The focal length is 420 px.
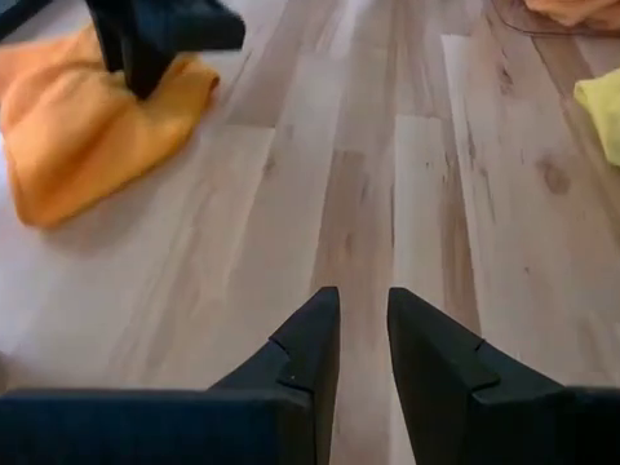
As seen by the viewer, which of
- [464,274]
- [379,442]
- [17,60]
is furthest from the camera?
[17,60]

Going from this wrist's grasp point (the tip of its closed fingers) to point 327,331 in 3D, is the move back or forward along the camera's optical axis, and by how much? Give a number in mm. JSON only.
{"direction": "back", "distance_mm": 31}

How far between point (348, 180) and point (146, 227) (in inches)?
5.06

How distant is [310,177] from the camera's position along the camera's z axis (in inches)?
10.95

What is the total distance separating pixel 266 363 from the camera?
0.07 metres

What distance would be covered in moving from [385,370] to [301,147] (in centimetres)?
16.7

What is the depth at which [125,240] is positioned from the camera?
0.807 ft

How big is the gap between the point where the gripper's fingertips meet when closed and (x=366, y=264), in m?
0.12

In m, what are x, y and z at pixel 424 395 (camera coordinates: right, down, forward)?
(0.021, 0.030, 0.074)

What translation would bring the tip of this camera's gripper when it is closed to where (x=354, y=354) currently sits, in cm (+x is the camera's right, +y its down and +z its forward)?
(0.6, 3.8, 9.0)

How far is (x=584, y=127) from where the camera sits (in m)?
0.31

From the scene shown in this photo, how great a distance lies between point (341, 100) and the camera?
1.103 feet

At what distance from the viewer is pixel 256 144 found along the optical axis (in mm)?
302

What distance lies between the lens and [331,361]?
0.243 feet

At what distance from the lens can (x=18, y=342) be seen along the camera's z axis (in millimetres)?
206

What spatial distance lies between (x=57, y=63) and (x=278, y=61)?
171 millimetres

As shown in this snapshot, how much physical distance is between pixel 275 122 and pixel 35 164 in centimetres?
15.7

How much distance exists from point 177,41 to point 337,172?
0.399 ft

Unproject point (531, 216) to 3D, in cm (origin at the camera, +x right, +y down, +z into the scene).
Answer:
(13.8, -1.0, 25.4)

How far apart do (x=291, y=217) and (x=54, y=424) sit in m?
0.22

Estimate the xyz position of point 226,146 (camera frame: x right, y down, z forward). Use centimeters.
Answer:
(-5.9, -6.1, 30.0)

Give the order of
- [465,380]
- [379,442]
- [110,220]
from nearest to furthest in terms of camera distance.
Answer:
1. [465,380]
2. [379,442]
3. [110,220]

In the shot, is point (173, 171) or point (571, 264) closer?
point (571, 264)

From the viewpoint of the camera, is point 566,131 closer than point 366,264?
No

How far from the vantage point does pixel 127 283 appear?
8.95 inches

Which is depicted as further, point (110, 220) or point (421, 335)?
point (110, 220)

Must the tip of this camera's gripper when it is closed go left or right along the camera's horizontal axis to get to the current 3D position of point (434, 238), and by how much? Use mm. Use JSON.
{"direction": "right", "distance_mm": 58}
